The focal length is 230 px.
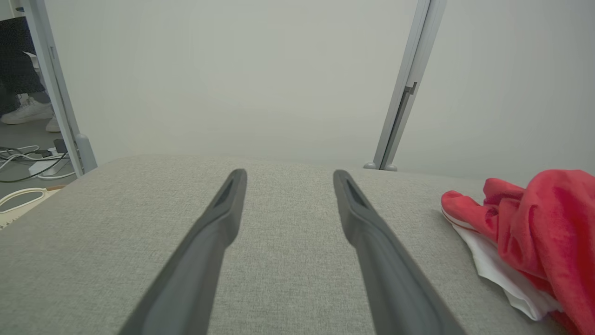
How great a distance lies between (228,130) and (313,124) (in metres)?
0.27

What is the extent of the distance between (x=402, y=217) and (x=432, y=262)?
0.238ft

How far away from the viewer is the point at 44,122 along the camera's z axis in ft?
4.69

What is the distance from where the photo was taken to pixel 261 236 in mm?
257

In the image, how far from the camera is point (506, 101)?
632 millimetres

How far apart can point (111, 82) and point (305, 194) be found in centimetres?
70.8

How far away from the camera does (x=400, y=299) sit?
0.177 ft

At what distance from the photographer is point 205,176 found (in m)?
0.37

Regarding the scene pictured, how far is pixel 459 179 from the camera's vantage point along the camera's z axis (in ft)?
1.45

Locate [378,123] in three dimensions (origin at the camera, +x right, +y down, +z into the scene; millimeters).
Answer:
(246, -117, 683)

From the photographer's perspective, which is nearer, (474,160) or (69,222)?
(69,222)

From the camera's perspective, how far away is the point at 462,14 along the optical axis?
0.54m

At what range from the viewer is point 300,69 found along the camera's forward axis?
620 millimetres

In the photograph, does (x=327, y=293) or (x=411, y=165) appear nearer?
(x=327, y=293)

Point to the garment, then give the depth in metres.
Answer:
[539, 224], 0.186 metres

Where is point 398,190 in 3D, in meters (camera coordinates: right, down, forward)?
(0.166, 0.047, 0.368)

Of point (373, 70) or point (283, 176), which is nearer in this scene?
point (283, 176)

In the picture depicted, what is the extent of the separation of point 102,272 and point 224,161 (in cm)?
25.3
